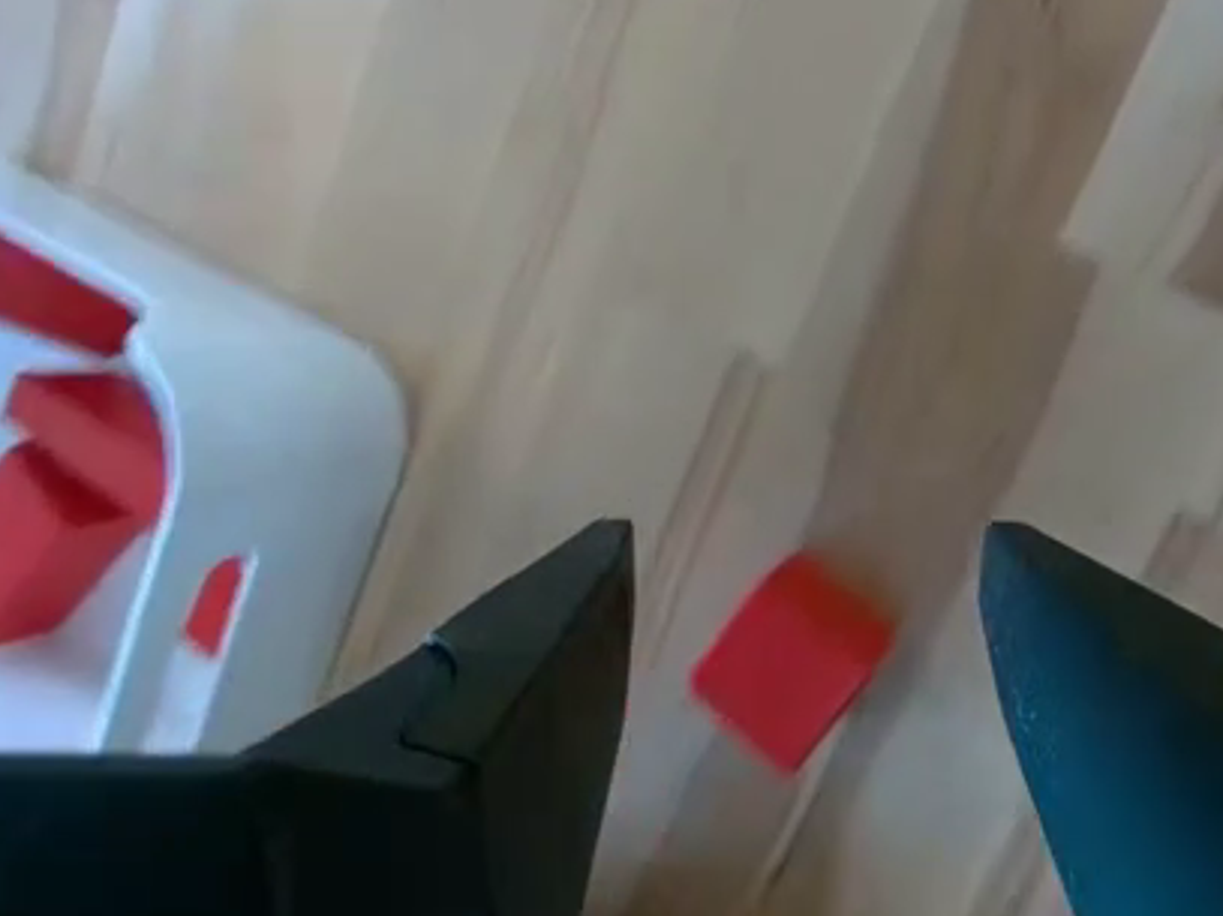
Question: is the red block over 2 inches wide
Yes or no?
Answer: No

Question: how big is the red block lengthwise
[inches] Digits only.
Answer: 1.8

